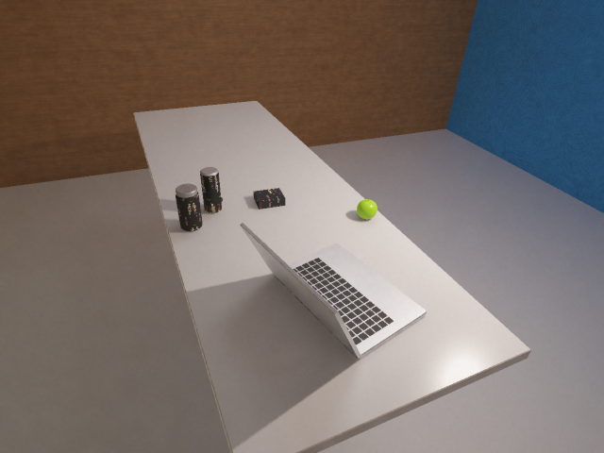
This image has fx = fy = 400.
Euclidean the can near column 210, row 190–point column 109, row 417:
109.3 cm
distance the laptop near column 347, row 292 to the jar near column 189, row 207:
48.3 cm
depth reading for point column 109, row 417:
159.3 cm
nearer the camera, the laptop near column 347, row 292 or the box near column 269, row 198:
the laptop
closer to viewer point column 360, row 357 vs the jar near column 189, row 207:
point column 360, row 357
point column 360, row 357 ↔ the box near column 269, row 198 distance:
60.9 cm
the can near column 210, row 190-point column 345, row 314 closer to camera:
point column 345, row 314
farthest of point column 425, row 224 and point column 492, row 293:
point column 425, row 224
